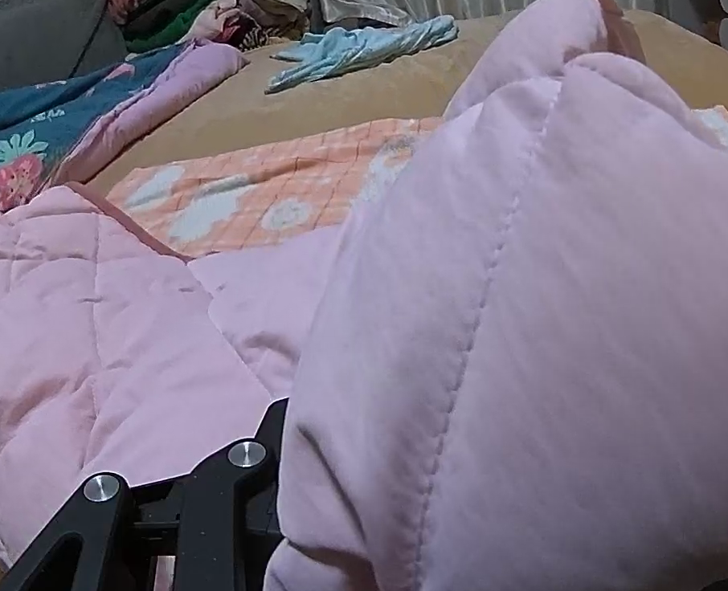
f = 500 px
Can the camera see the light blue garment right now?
yes
